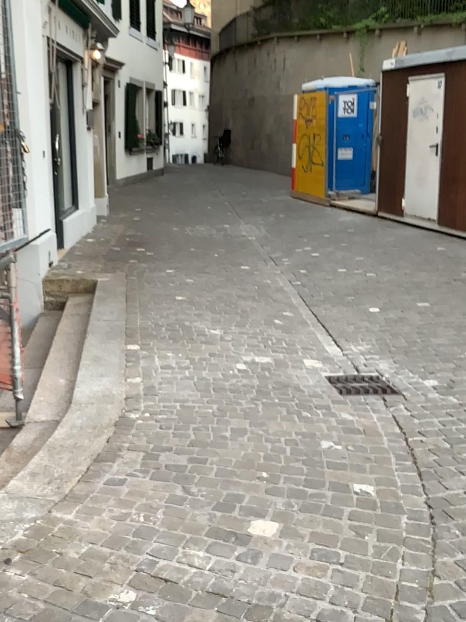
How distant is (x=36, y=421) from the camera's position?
4325mm

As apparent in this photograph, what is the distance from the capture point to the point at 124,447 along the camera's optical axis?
3.75m

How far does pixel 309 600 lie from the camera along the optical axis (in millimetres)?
2586

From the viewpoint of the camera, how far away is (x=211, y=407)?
4.31 metres

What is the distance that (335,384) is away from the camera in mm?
4774

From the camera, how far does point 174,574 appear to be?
2.69 metres

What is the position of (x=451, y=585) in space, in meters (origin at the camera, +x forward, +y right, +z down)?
(2.71, 0.75, 0.95)

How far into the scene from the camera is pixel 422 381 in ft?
16.0

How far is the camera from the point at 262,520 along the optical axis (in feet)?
10.1

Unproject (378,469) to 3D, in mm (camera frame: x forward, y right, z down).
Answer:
(3638, 676, 733)

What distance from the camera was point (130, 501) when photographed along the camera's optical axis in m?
3.20
